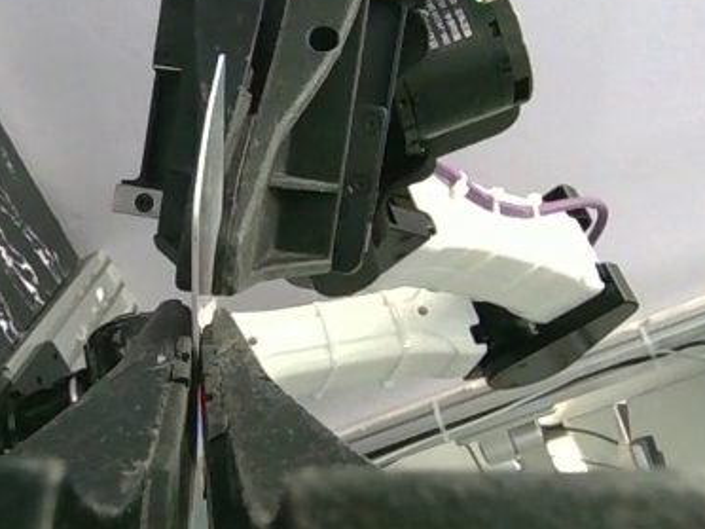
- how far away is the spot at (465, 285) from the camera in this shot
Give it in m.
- About 0.488 m from the camera.
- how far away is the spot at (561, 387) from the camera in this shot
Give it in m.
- About 0.839 m from the camera.
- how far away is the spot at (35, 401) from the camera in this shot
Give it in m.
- About 0.549 m from the camera.
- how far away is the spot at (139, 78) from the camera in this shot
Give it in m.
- About 0.741 m from the camera.
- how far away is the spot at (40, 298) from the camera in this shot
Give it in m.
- About 0.662 m from the camera.
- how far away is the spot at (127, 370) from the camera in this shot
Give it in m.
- About 0.104 m from the camera.
